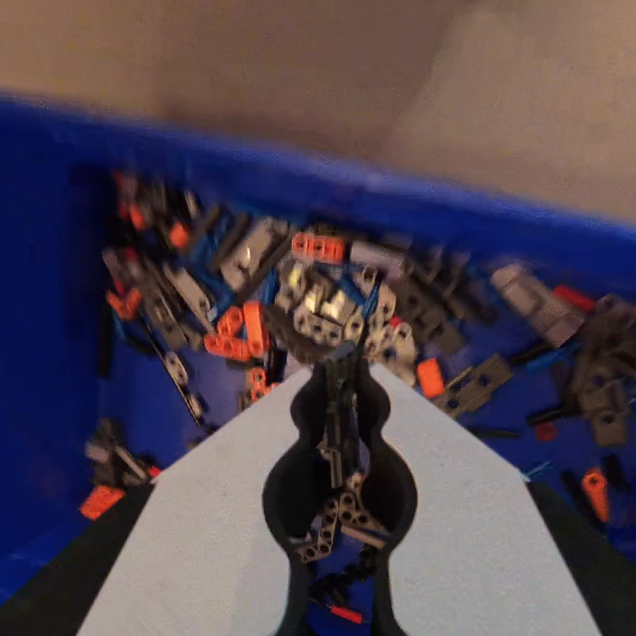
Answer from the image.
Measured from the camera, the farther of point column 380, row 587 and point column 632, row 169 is point column 632, row 169.
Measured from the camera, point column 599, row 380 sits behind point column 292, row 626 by 161 mm.
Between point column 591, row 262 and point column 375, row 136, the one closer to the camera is point column 591, row 262.
